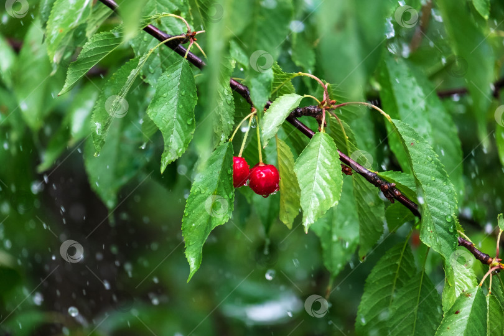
Which one is deeper in the image, the spot at (351, 80) or the pair of red cherries @ (256, 177)?
Answer:
pair of red cherries @ (256, 177)
I'm trying to tell which is farther from the camera, the spot at (158, 7) or the spot at (332, 180).
Answer:
spot at (158, 7)
What's the camera depth reading for the green leaf @ (361, 189)? I need it in mm.
Answer:
474
